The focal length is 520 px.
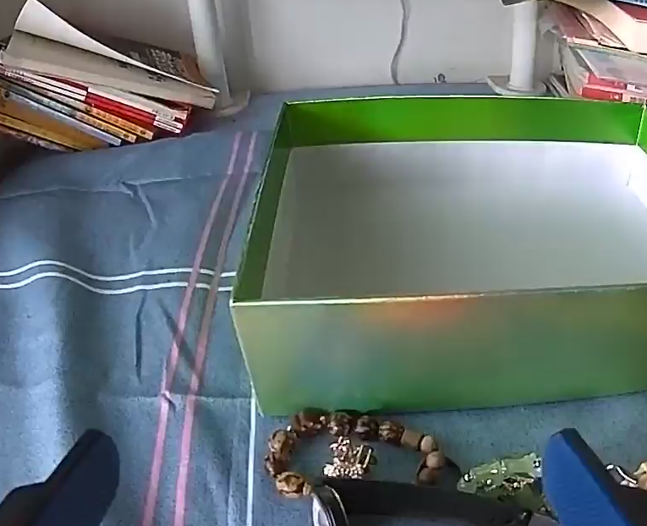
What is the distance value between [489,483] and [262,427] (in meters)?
0.105

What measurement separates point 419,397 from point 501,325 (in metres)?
0.054

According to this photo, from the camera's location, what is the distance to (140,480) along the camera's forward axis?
0.685 ft

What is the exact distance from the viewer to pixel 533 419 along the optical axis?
0.219 metres

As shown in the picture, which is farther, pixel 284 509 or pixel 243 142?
pixel 243 142

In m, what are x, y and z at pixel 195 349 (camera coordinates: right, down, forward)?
(-0.069, 0.046, 0.272)

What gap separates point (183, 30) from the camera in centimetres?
56.1

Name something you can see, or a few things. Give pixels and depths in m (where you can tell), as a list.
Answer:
- green box [498, 341]: 0.196 m
- blue cloth [33, 341]: 0.282 m
- brown bead bracelet [329, 425]

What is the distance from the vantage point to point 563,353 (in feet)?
0.656

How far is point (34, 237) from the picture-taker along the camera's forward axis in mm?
373

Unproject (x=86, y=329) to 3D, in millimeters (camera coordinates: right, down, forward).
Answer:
(-142, 39, 287)

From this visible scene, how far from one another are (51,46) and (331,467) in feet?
1.429

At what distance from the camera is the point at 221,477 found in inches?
8.28

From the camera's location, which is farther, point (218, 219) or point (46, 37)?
point (46, 37)

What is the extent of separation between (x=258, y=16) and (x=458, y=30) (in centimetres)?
23.8

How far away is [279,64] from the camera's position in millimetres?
597

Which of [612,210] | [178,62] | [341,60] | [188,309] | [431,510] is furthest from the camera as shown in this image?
[341,60]

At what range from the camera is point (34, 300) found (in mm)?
310
